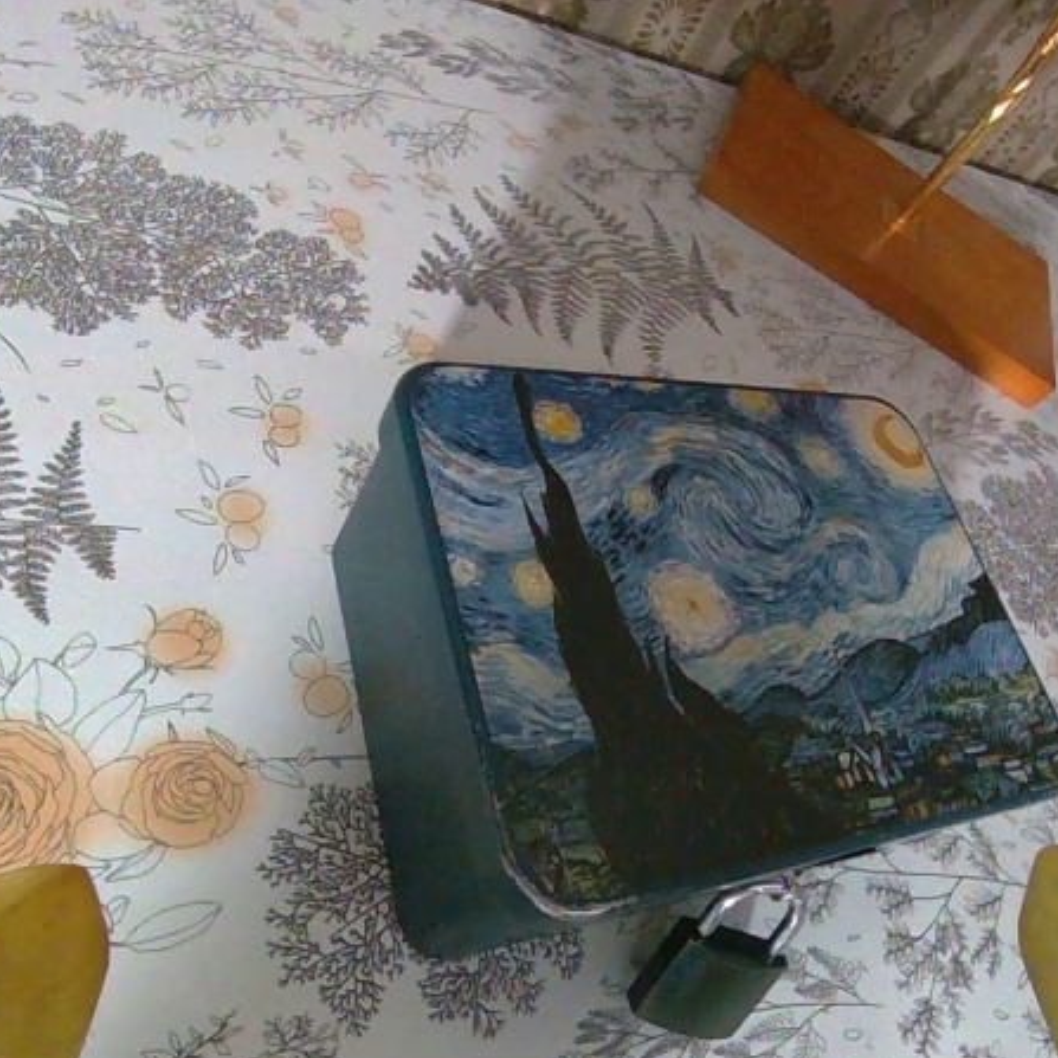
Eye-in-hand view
### Find the distance between the small dark padlock and the camera. I need it in inches. Answer in a sentence.
The small dark padlock has a depth from the camera of 8.9 in.

### For this image, determine the depth of the blue painting-printed box. I need it in inches. Answer in a sentence.
The blue painting-printed box appears at a camera distance of 8.6 in.

### Whats the length of the small dark padlock
I need it in inches. Answer in a sentence.
The longest measurement of the small dark padlock is around 1.9 in.

### Would a 2.4 in slot accommodate the small dark padlock widthwise? Return a boolean.
True

